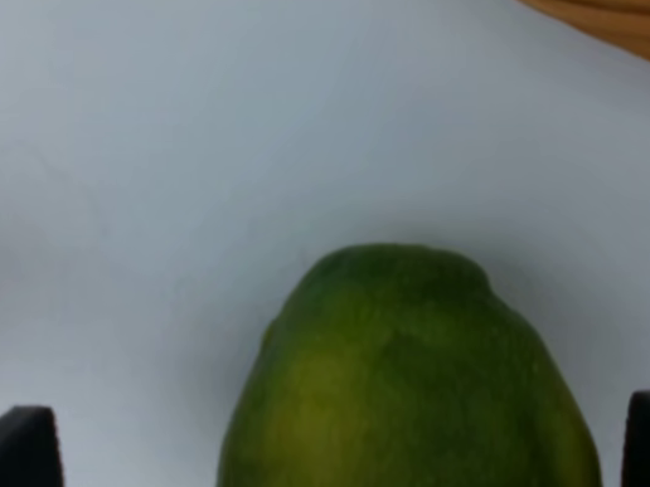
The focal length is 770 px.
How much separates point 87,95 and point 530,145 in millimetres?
99

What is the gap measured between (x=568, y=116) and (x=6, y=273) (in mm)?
129

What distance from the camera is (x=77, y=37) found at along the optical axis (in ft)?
0.555

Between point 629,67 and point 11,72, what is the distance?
13.7 cm

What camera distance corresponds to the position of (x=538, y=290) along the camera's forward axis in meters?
0.174

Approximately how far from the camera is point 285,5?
6.73 inches

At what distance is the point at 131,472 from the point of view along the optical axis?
6.68 inches

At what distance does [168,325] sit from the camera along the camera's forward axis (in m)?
0.170

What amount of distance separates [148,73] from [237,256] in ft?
0.147

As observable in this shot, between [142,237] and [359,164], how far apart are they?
5.1 cm

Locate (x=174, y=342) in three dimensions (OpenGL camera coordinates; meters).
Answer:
(-0.033, -0.022, -0.170)

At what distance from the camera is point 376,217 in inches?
6.78

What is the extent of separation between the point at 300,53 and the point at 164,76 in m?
0.031

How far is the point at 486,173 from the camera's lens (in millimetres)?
173

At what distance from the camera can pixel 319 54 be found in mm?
171

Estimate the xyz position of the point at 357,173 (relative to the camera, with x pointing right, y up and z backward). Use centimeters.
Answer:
(0.7, 1.6, -17.2)

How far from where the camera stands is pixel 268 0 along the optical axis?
17.1 cm

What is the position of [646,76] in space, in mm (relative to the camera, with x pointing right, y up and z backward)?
(72, 38, -174)
